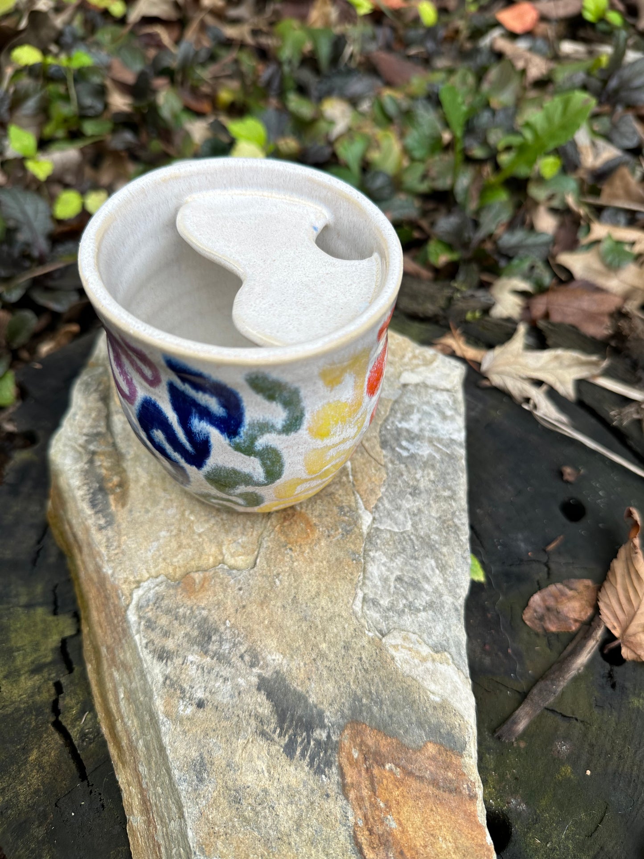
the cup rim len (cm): 9
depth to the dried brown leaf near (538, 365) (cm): 36
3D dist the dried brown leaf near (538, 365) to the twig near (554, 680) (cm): 13
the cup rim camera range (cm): 23
